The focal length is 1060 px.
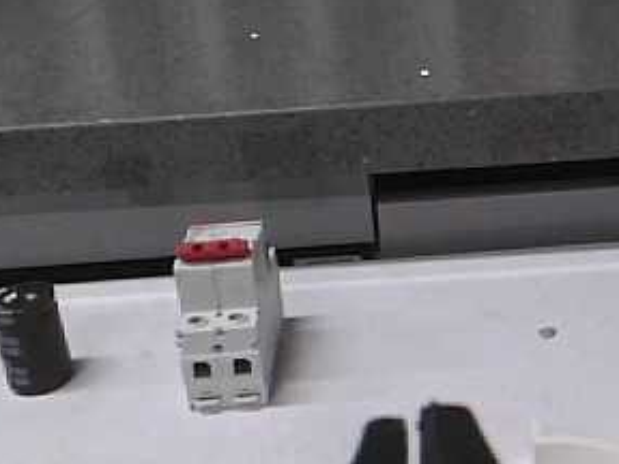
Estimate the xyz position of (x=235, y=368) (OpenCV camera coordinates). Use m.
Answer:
(-0.032, 0.060, 0.471)

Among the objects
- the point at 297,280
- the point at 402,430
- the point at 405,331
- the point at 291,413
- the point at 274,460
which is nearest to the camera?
the point at 402,430

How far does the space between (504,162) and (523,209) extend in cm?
4.8

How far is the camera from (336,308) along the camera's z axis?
55.3 cm

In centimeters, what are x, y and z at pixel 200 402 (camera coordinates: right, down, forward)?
(-4.8, 7.6, 47.9)

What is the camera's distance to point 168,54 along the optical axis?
0.674 metres

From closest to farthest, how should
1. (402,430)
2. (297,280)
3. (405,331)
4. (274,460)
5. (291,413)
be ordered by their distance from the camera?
(402,430)
(274,460)
(291,413)
(405,331)
(297,280)

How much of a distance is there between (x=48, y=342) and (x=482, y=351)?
0.202m

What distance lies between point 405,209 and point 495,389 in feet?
0.495

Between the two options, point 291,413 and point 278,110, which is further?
point 278,110

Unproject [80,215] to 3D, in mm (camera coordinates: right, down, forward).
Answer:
(-124, -9, 594)

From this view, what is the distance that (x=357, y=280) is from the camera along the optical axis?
1.900ft

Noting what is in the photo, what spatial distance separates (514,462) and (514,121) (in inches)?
7.56

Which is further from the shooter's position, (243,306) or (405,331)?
(405,331)

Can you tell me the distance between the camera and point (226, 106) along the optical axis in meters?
0.567

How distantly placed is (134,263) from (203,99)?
0.344 ft

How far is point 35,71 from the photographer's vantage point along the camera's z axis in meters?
0.662

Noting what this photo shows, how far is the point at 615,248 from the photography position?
0.576 metres

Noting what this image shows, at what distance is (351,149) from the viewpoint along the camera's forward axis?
0.555 metres

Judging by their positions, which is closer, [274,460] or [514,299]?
[274,460]

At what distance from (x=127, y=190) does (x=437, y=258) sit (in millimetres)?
173

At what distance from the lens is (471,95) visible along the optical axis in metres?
0.540

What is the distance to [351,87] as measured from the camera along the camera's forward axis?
22.67 inches
